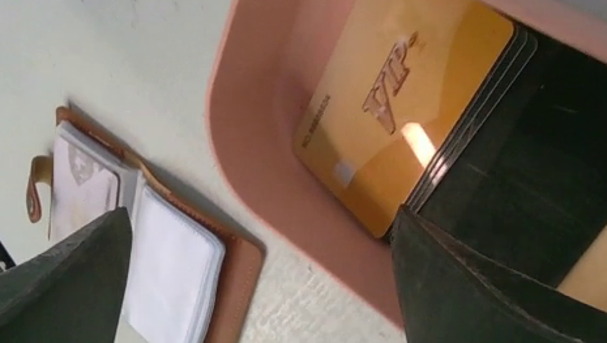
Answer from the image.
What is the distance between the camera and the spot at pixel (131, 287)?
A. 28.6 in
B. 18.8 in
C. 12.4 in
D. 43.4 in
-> C
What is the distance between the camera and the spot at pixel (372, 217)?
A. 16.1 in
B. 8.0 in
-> B
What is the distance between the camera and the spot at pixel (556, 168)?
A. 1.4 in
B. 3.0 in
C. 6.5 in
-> C
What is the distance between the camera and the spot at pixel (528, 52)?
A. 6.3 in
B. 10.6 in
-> A
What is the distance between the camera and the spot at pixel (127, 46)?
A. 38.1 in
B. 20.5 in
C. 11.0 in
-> C
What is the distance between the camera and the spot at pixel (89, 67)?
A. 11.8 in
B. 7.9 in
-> A
